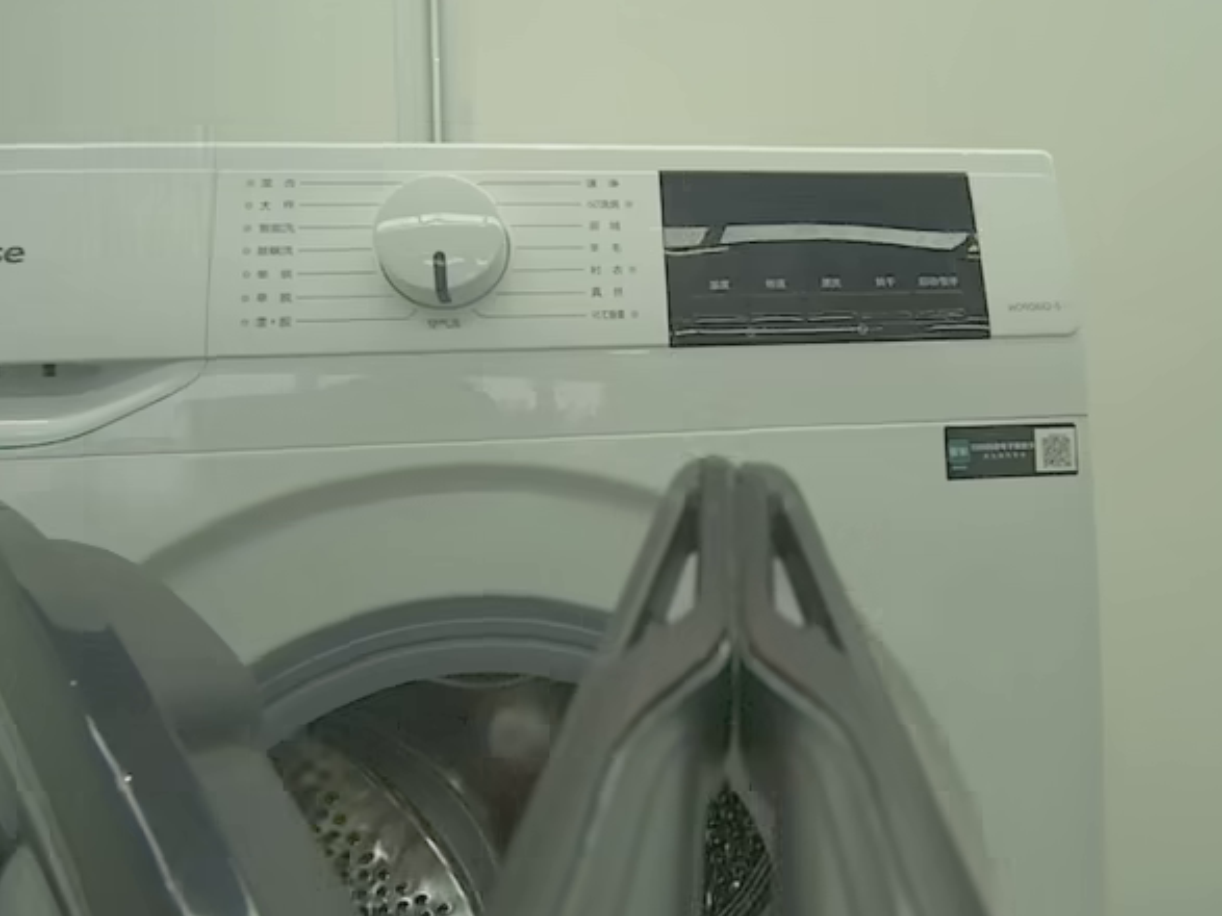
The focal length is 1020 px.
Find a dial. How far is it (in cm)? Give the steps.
Position in the image: (438, 242)
Edge pixels: (402, 183), (478, 298)
Apparent size = √((478 − 402)² + (298 − 183)²) = 138 px
Actual size ≈ 5.3 cm
Depth = focal length × actual size / apparent size = 1020 × 5.3 / 138 = 39.2 cm
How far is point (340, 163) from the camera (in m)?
0.392
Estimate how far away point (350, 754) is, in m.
0.417
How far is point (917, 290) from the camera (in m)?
0.439
